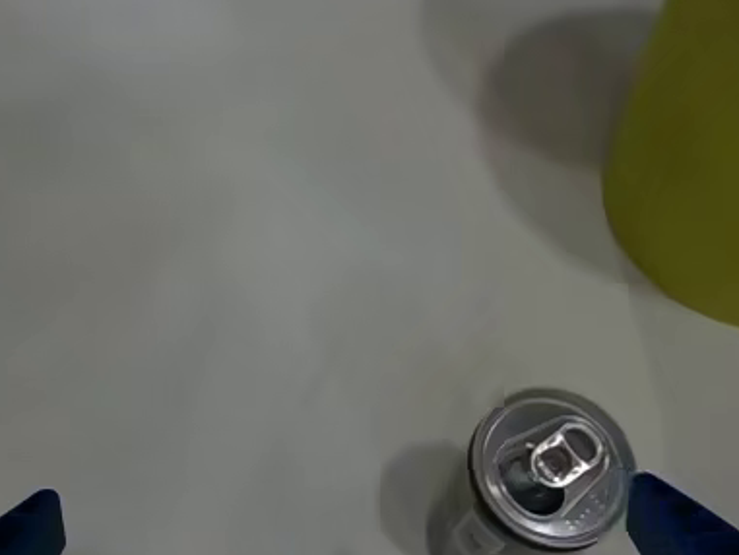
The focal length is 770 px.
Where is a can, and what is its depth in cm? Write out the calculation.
Location: (538, 480)
Edge pixels: (471, 441), (580, 551)
Size in the image = sqrt((580 - 471)^2 + (551 - 441)^2) = 155 px
Physical size ≈ 4.6 cm
Distance = focal length * physical size / size in the image = 770 * 4.6 / 155 = 22.9 cm
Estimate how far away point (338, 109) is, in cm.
44.4
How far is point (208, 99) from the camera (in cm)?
44.0
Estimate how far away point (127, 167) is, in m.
0.410
